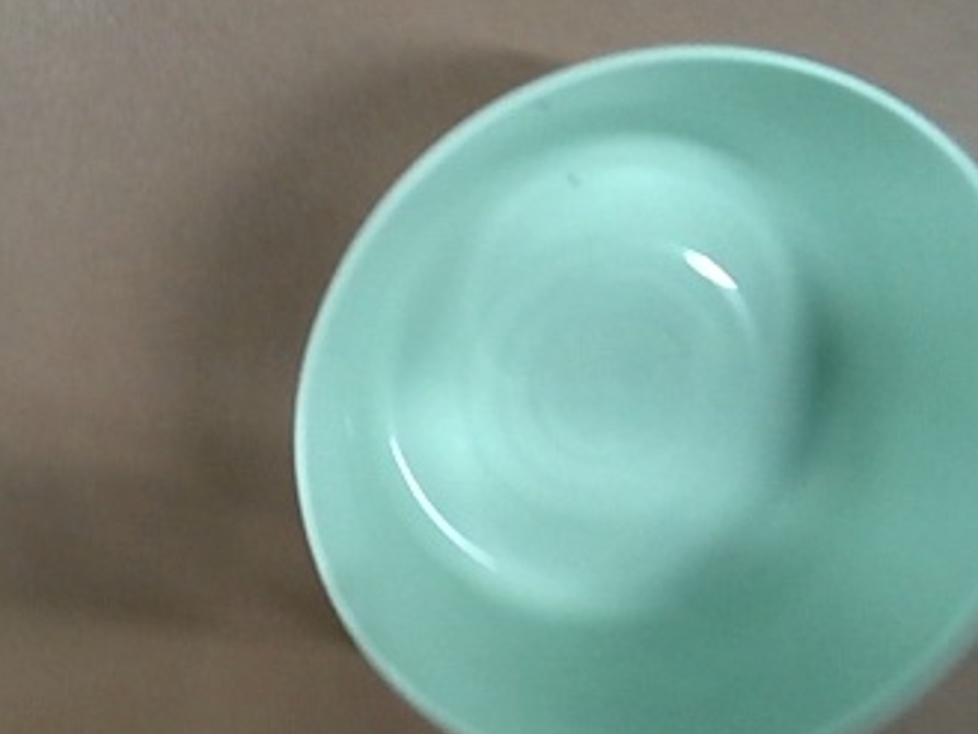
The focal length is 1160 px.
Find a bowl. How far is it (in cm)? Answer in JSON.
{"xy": [682, 378], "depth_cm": 21.8}
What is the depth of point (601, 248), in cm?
21.2
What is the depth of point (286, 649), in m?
0.233
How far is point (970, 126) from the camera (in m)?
0.211
